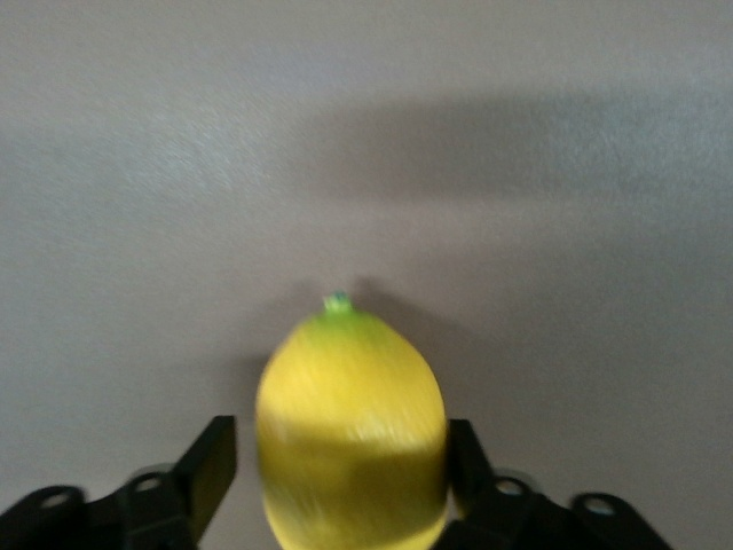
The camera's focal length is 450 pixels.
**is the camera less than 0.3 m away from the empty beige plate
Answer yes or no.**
Not visible.

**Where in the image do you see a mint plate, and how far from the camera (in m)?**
Not in view.

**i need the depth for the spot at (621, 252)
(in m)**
Approximately 0.159 m.

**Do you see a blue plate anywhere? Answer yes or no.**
No.

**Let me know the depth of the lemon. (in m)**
Approximately 0.125 m.

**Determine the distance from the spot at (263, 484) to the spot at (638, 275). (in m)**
Approximately 0.148 m.

